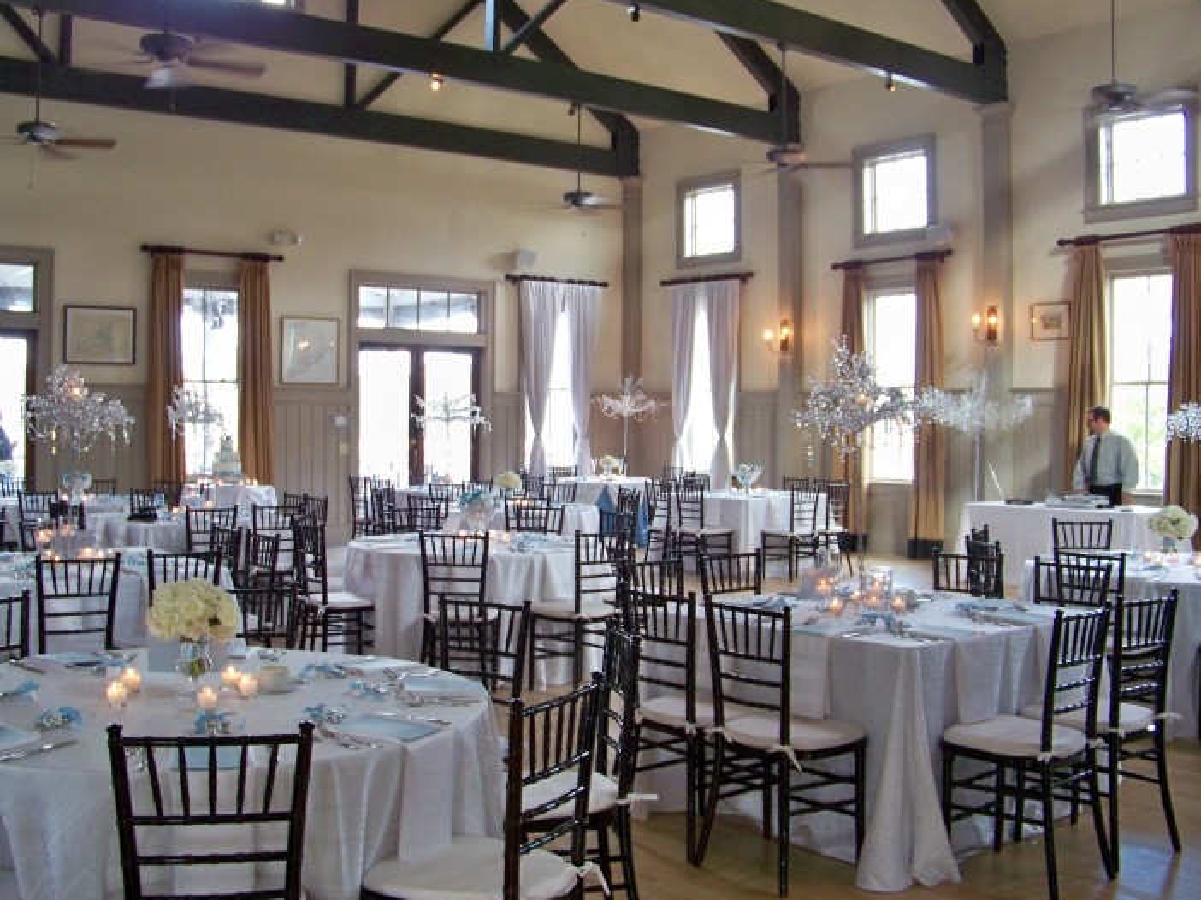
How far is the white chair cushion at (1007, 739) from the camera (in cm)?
432.0
